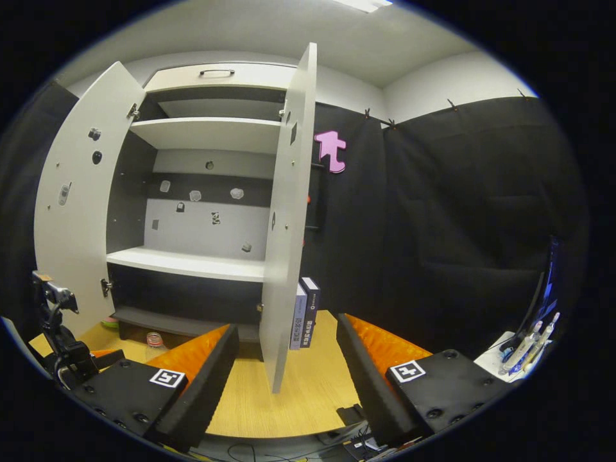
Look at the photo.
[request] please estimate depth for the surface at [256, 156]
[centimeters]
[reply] About 73.6 cm.
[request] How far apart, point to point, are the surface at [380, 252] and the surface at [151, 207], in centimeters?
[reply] About 114.0 cm.
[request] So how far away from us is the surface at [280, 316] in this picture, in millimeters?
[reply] About 267 mm.
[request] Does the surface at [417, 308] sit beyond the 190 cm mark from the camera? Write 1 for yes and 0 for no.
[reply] 0
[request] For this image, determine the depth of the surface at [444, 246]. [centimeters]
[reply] About 83.2 cm.
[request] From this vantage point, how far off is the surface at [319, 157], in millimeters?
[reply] About 1037 mm.
